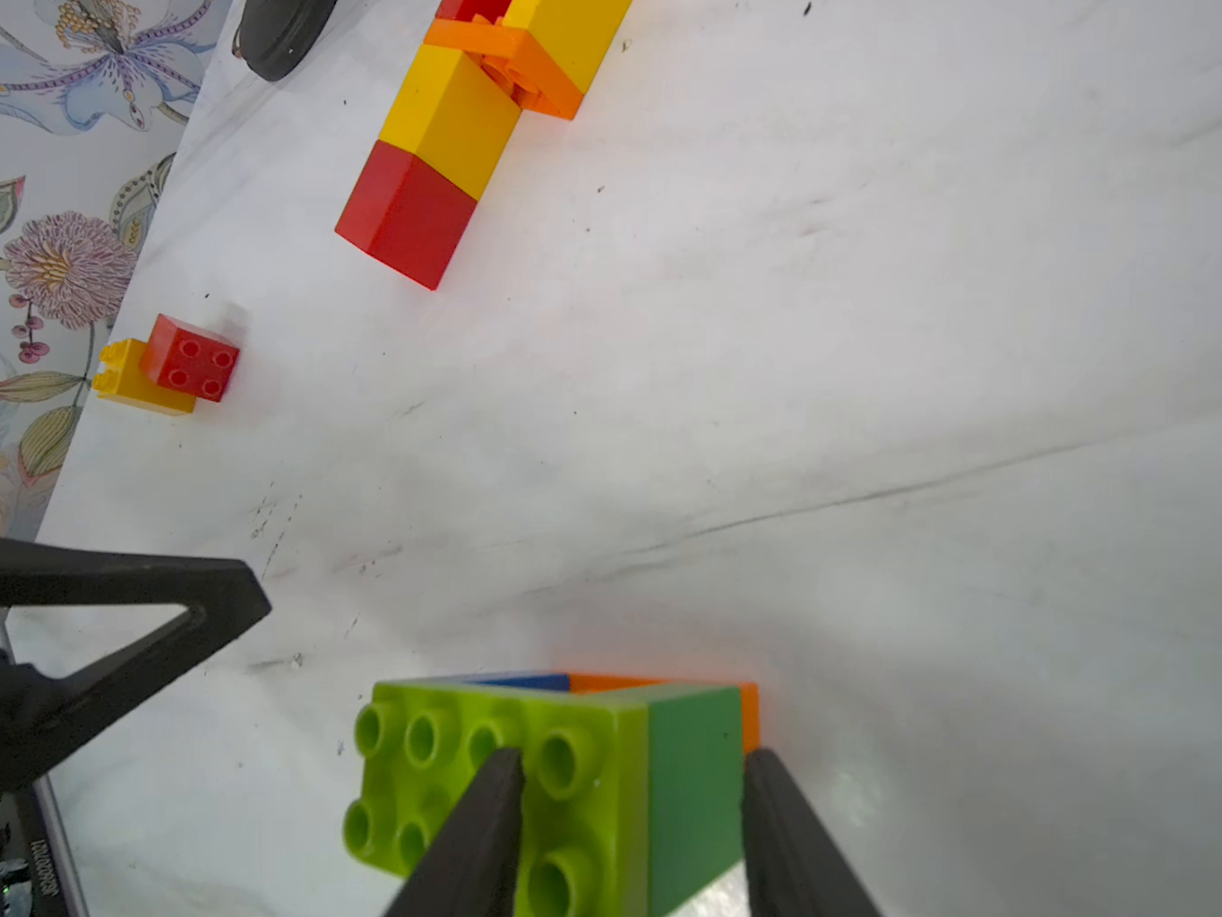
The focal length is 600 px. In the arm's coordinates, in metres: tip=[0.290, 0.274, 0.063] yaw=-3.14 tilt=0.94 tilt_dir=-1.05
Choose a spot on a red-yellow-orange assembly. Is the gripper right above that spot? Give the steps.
Red-yellow-orange assembly: pixel (476, 95)
Going straight down, the gripper lands at: (632, 795)
Error right in the image ≈ -0.089 m
Error up in the image ≈ 0.206 m
Image right, in the arm's axes = (cos(yaw), sin(yaw)) = (cos(-3.14), sin(-3.14)) = (-1.000, -0.002)
Image up, in the arm's axes = (-sin(yaw), cos(yaw)) = (0.002, -1.000)
Move = error right · image right + error up · image up = -0.089 · (-1.000, -0.002) + 0.206 · (0.002, -1.000) = (0.089, -0.206) m
New position = tip + move = (0.290, 0.274) + (0.089, -0.206) = (0.379, 0.068) m
Distance to move = √(0.089² + (-0.206)²) = 0.224 m
Lined up (within 0.02 m)? 0.224 ≥ 0.02, so no
